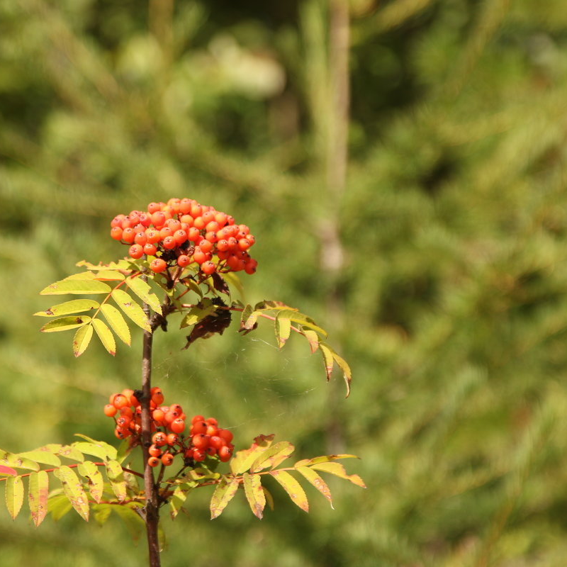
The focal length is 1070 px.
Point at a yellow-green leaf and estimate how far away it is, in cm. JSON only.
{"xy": [76, 286], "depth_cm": 69.2}
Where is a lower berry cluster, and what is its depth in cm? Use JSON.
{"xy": [169, 430], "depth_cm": 70.0}
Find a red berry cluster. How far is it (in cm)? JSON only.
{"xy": [186, 237], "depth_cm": 67.3}
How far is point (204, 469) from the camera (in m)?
0.69
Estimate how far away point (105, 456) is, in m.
0.69
